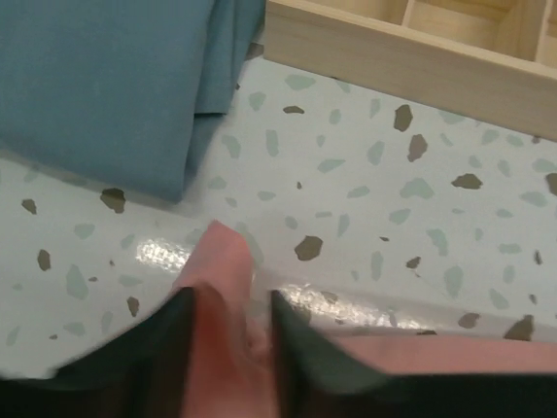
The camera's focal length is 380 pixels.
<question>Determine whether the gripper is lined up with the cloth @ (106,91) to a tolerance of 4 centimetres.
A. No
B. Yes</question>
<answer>A</answer>
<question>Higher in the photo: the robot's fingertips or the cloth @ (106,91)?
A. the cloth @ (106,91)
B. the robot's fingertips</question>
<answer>A</answer>
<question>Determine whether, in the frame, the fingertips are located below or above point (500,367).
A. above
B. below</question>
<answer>A</answer>
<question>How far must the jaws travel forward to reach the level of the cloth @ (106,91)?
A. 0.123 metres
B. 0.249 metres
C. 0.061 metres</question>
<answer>A</answer>
